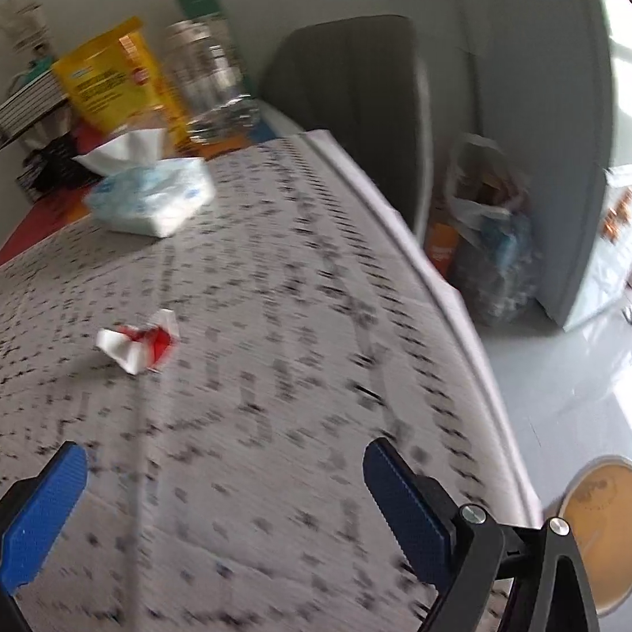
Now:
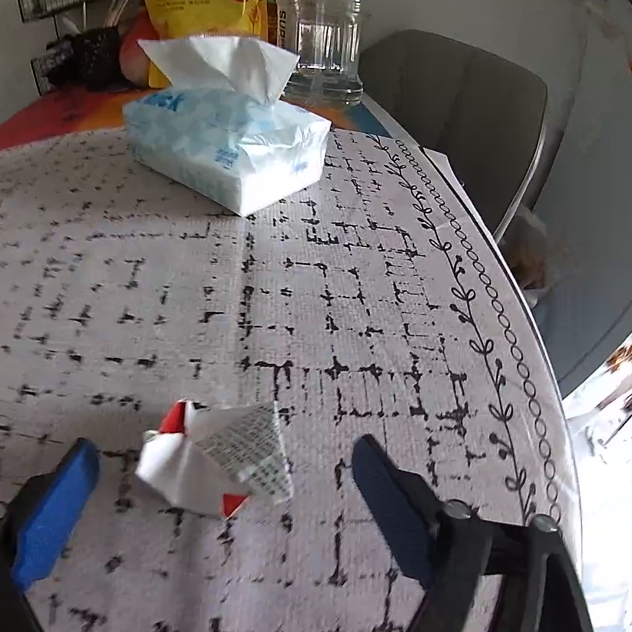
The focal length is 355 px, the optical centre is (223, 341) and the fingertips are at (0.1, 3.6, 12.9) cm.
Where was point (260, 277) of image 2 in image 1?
[174, 264]
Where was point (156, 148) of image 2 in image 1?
[108, 218]
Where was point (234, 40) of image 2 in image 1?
[124, 135]
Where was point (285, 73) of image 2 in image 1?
[156, 144]
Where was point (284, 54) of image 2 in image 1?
[151, 132]
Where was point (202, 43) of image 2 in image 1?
[106, 147]
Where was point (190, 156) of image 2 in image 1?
[125, 215]
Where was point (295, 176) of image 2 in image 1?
[191, 201]
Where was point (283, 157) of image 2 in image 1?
[174, 194]
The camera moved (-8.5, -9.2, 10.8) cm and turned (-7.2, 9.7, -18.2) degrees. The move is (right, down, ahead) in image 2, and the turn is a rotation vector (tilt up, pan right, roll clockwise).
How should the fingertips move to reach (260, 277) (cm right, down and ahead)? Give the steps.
In image 1: (174, 264)
Lens distortion: small
Without the rotation = (174, 264) rotated by (7.2, -9.7, 18.2) degrees = (145, 191)
Parallax in x = 145 - 260 = -115 px
Pixels from centre = 145 - 223 = -78 px
Depth = (focal length × move right - pixels from centre × move ahead) / parallax = (355 × (-8.5) - (-78) × 10.8) / (-115) = (-3017.5 - (-842.4)) / (-115) = -2175.1 / (-115) = 18.9 cm
Right of the camera = (x - centre x) × depth / focal length = (260 - 223) × 18.9 / 355 = 2.0 cm
Down from the camera = (y - centre y) × depth / focal length = (277 - 341) × 18.9 / 355 = -3.4 cm
Offset = (right, down, depth) - fingertips = (2.0, -3.4, 18.9) - (0.1, 3.6, 12.9) = (1.9, -7.0, 6.0) cm
Would closing now pinch that exact spot? no
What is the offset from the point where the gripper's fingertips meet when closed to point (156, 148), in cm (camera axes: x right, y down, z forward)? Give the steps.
In image 1: (108, 218)
Lens distortion: large, but it mostly cancels out here
Without the rotation = (108, 218) rotated by (7.2, -9.7, 18.2) degrees = (88, 111)
Parallax in x = 88 - 156 = -68 px
Pixels from centre = 88 - 223 = -135 px
Depth = (focal length × move right - pixels from centre × move ahead) / parallax = (355 × (-8.5) - (-135) × 10.8) / (-68) = (-3017.5 - (-1458)) / (-68) = -1559.5 / (-68) = 22.9 cm
Right of the camera ≈ -4.9 cm
Down from the camera ≈ -14.2 cm
Offset = (right, down, depth) - fingertips = (-4.9, -14.2, 22.9) - (0.1, 3.6, 12.9) = (-5.0, -17.8, 10.0) cm
Would closing now pinch that exact spot? no
